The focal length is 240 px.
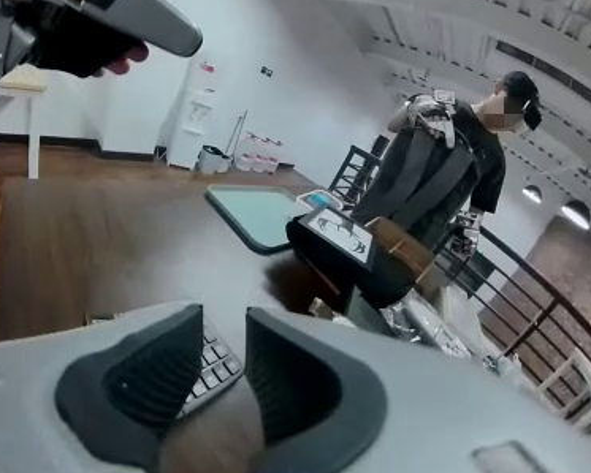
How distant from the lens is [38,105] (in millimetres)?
650

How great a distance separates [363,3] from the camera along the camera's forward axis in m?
2.467

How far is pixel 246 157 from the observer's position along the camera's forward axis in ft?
10.000

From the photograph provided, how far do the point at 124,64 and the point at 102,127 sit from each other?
2.144 meters

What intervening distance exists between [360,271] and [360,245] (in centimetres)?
6.8

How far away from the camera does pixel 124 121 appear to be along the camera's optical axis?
1524 millimetres

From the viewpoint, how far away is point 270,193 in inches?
30.56

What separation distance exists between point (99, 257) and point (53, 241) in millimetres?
80

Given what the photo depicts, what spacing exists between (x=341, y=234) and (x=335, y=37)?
12.456ft

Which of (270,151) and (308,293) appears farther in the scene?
(270,151)

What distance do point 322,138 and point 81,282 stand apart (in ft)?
14.795

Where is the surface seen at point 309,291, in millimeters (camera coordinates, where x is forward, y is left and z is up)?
(494, -30, -111)

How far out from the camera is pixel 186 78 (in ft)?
5.998

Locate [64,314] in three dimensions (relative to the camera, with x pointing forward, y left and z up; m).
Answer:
(0.199, 0.264, -0.110)

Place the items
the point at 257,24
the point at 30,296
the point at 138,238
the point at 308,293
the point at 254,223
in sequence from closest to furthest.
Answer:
the point at 30,296 → the point at 138,238 → the point at 308,293 → the point at 254,223 → the point at 257,24

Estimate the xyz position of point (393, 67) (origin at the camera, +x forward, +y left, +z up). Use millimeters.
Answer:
(4270, -2250, 3326)

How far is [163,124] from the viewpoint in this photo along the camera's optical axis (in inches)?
78.03

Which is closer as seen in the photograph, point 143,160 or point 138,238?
point 138,238

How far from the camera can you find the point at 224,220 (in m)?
0.530

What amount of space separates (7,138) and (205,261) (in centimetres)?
236.7

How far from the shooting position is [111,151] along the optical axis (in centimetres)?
161.1

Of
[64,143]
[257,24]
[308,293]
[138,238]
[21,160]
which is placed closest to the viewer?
[138,238]

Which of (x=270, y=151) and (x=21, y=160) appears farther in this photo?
(x=270, y=151)
